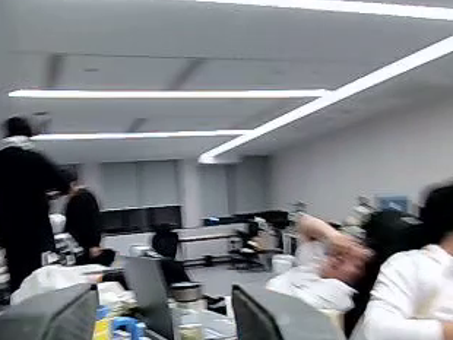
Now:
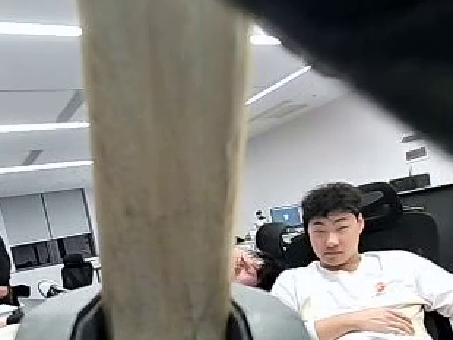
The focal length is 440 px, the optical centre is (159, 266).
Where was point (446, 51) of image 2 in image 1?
moved
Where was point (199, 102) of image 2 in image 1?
out of view
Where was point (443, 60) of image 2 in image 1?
moved
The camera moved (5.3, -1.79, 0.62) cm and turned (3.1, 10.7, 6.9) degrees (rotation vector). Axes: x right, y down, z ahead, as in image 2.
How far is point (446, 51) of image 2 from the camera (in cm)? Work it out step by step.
Match in image 1: it moved, so can't triangulate
Depth by eye ≈ 3.7 cm
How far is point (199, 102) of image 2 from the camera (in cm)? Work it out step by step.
Match in image 1: out of view, so can't triangulate
Depth by eye ≈ 6.5 cm
